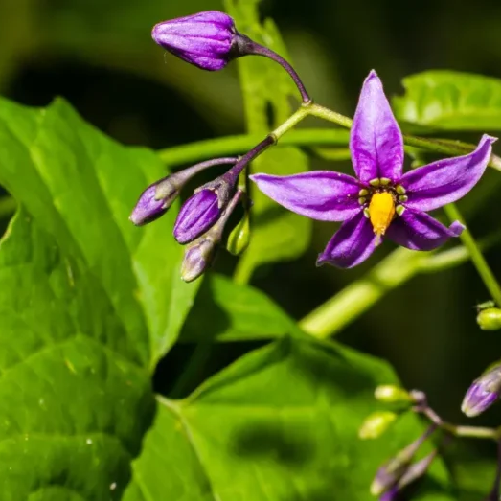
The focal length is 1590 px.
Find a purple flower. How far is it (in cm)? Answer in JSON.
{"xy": [378, 187], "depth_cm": 10.9}
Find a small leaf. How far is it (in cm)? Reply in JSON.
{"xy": [490, 103], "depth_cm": 12.5}
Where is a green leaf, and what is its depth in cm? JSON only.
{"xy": [93, 214], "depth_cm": 12.2}
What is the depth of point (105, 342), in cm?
12.0
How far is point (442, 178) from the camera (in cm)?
10.8
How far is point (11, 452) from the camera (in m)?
0.107
